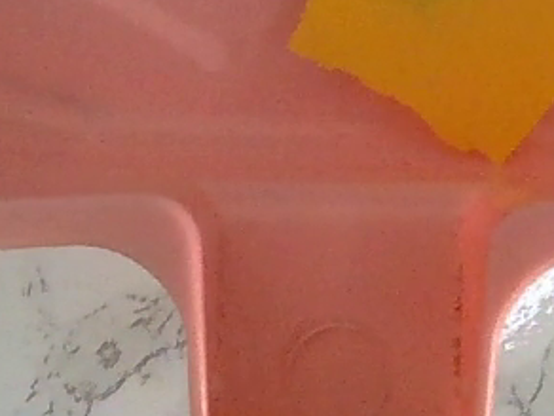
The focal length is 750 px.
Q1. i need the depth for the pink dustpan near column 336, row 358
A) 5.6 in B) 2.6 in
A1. B

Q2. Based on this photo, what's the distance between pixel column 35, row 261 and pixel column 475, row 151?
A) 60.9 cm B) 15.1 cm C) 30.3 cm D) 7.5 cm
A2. D

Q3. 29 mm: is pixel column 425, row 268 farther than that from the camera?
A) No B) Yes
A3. B

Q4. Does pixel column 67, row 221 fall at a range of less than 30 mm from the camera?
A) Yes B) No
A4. B

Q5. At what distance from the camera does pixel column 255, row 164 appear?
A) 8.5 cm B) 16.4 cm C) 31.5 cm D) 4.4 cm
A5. A

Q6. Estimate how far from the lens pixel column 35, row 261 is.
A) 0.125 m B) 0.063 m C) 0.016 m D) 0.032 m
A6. A

